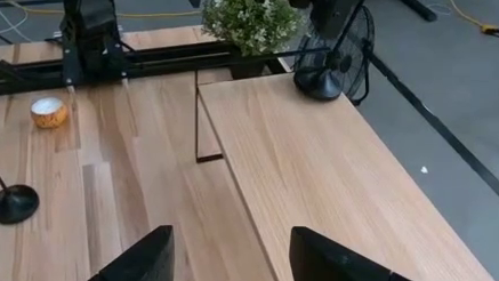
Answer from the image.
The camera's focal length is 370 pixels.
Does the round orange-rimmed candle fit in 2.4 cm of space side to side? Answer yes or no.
No.

